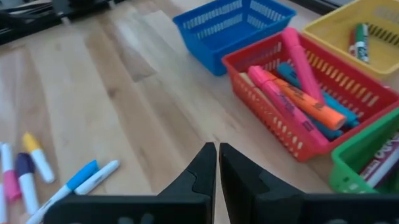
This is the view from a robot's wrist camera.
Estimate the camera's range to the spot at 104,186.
about 234mm

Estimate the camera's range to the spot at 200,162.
about 81mm

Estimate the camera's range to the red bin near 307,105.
about 237mm

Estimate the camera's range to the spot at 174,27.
about 417mm

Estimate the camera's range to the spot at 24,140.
about 271mm

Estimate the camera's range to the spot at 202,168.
about 76mm

